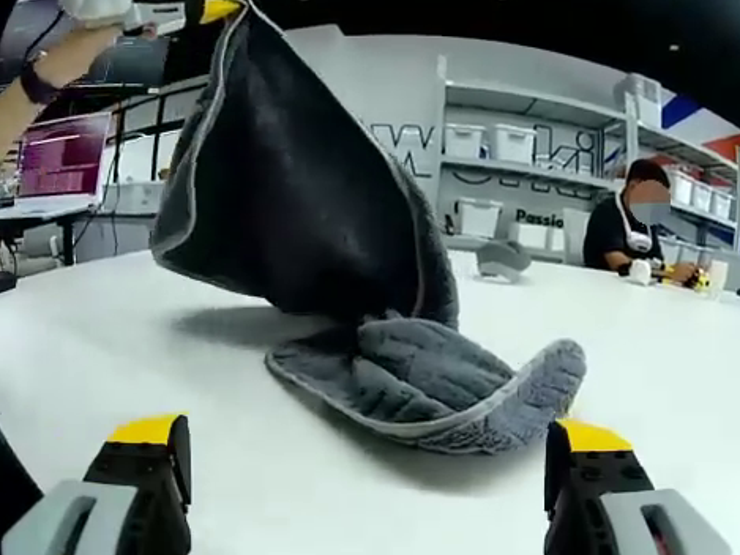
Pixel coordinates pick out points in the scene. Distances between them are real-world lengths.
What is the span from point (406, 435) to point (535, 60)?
3.281 metres

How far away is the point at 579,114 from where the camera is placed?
6.480 ft

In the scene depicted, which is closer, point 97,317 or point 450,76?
point 97,317

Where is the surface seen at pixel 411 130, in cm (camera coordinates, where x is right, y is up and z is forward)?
(35.3, 126.0, 264.4)

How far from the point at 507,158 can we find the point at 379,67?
1.510 meters

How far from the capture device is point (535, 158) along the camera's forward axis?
2463mm

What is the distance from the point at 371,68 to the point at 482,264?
2634 millimetres

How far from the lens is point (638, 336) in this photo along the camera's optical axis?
1.233ft

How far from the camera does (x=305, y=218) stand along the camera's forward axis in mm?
301

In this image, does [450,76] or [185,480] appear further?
[450,76]

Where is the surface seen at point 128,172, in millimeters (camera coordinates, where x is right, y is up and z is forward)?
(-3479, 1477, 3705)

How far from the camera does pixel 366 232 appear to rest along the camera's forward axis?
0.310 metres

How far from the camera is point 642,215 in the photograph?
3.594 feet

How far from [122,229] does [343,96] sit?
7.021 feet

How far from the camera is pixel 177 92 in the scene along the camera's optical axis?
3342 millimetres

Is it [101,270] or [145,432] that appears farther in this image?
[101,270]

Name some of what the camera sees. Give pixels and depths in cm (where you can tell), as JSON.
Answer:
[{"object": "tabletop", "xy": [319, 491], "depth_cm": 14.7}, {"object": "seated person", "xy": [630, 230], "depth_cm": 110.2}, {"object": "white table", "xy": [98, 349], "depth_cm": 23.9}, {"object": "laptop", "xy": [59, 163]}, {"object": "towel", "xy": [319, 223], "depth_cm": 30.3}]

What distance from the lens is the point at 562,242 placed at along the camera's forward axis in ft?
6.768
